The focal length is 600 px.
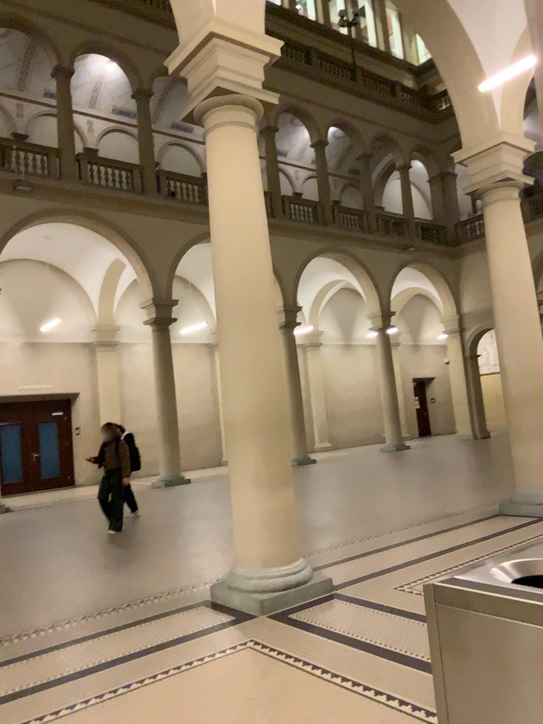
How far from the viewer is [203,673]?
3453mm

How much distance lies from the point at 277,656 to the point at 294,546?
1.31 metres

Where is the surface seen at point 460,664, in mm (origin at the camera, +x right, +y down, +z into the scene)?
(437, 711, 1381)

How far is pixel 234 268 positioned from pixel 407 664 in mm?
3087

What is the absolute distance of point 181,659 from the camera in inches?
145

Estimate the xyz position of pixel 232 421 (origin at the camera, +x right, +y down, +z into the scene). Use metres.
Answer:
(-0.31, 0.54, 4.86)

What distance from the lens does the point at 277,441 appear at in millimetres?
4812

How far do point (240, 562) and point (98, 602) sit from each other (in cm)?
115

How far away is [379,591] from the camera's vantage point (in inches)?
182

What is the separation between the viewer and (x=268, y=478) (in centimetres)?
477

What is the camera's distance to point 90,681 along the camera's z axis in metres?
3.47

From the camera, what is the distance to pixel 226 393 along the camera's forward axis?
489 centimetres

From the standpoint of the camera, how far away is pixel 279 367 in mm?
4922

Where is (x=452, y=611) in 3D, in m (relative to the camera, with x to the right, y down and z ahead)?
(0.42, 0.60, 1.40)

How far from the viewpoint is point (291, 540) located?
4840mm
